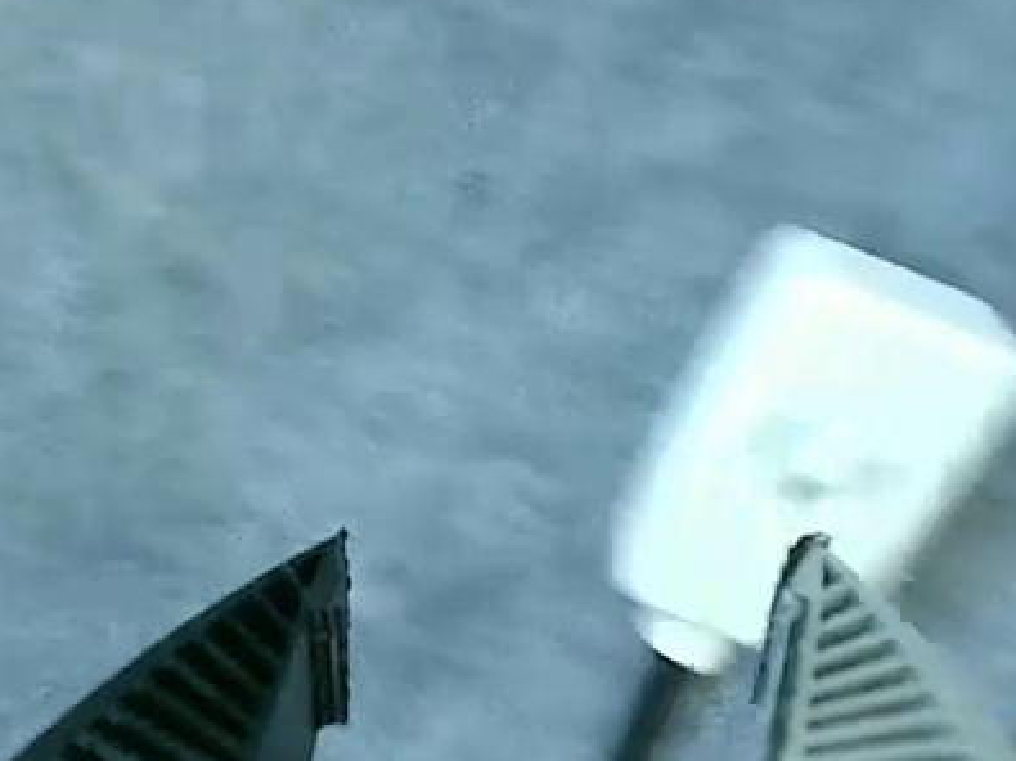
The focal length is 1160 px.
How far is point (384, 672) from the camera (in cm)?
17.6
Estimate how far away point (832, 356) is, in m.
0.13
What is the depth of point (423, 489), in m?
0.17
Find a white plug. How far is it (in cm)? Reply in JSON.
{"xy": [855, 389], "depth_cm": 13.3}
